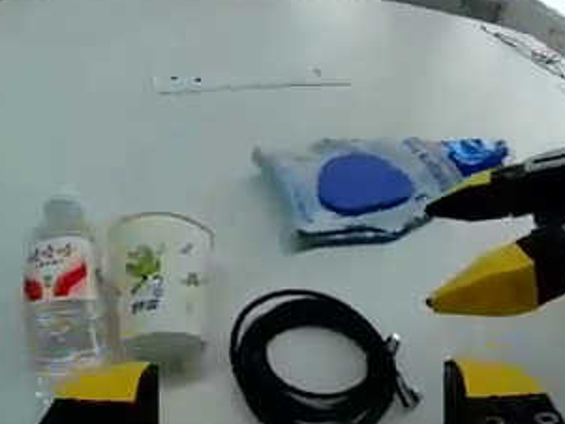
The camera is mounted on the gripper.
Q: Check which of the small blue packet located at (475,152) and the paper cup located at (160,287) is farther from the camera.
A: The small blue packet
Q: How much deeper does the spot at pixel (560,45) sit in the image than the spot at pixel (526,366)?
A: About 116.2 cm
Q: Is it the case that the white power strip located at (254,83) lies farther from the camera than the spot at pixel (428,342)?
A: Yep
